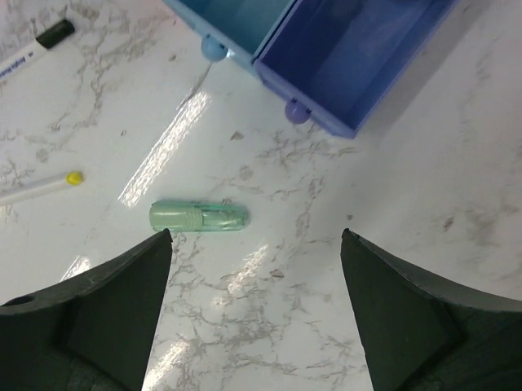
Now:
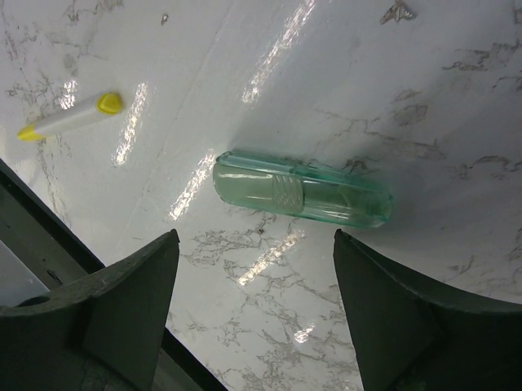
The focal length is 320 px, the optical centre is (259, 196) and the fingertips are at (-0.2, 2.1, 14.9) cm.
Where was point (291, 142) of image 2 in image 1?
[194, 192]
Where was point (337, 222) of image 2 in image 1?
[222, 230]
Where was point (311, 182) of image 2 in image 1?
[206, 211]
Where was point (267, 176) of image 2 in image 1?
[183, 211]
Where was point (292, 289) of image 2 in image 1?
[197, 289]
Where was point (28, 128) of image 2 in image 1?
out of view
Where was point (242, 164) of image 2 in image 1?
[168, 205]
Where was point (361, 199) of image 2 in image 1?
[233, 215]
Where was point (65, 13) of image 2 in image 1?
[49, 125]
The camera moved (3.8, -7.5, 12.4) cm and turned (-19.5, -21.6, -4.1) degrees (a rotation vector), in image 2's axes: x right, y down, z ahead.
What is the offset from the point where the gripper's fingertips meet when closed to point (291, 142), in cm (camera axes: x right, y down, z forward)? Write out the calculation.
Match in image 1: (194, 192)
Lens distortion: small
Corrected for the turn = (194, 192) rotated by (19.5, 21.6, 4.1) degrees = (322, 77)
Parallax in y = 77 - 142 = -65 px
Pixels from centre = 77 - 196 = -119 px
Depth = (focal length * move down - pixels from centre * move ahead) / parallax = (320 * (-7.5) - (-119) * 12.4) / (-65) = (-2400 - (-1475.6)) / (-65) = -924.4 / (-65) = 14.2 cm
Right of the camera = (x - centre x) * depth / focal length = (291 - 259) * 14.2 / 320 = 1.4 cm
Down from the camera = (y - centre y) * depth / focal length = (142 - 196) * 14.2 / 320 = -2.4 cm
Offset = (right, down, depth) - fingertips = (1.4, -2.4, 14.2) - (-0.2, 2.1, 14.9) = (1.6, -4.5, -0.7) cm
Between the fingers? no
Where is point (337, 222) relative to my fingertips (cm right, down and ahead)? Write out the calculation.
Match in image 1: (222, 230)
Lens distortion: small
Corrected for the turn = (222, 230) rotated by (19.5, 21.6, 4.1) degrees = (348, 119)
Parallax in y = 119 - 222 = -103 px
Pixels from centre = 119 - 196 = -77 px
Depth = (focal length * move down - pixels from centre * move ahead) / parallax = (320 * (-7.5) - (-77) * 12.4) / (-103) = (-2400 - (-954.8)) / (-103) = -1445.2 / (-103) = 14.0 cm
Right of the camera = (x - centre x) * depth / focal length = (337 - 259) * 14.0 / 320 = 3.4 cm
Down from the camera = (y - centre y) * depth / focal length = (222 - 196) * 14.0 / 320 = 1.1 cm
Offset = (right, down, depth) - fingertips = (3.4, 1.1, 14.0) - (-0.2, 2.1, 14.9) = (3.6, -1.0, -0.9) cm
Between the fingers? maybe
